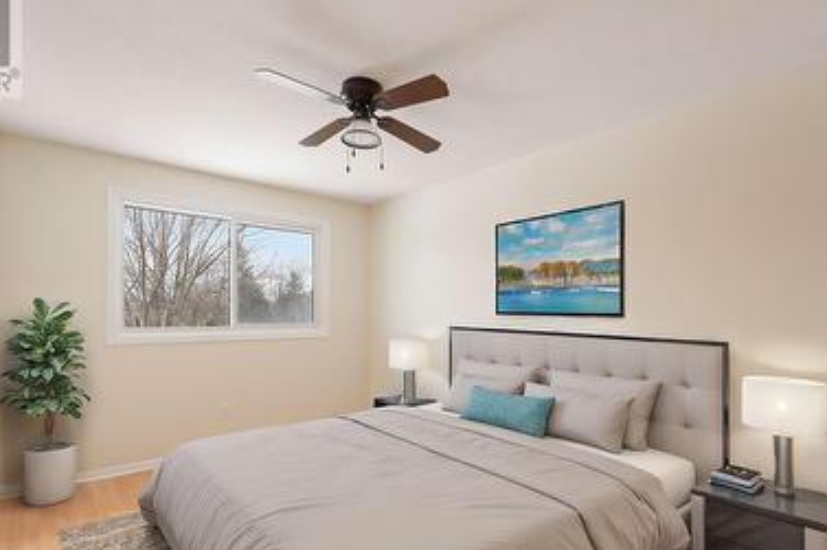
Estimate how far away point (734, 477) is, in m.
2.349
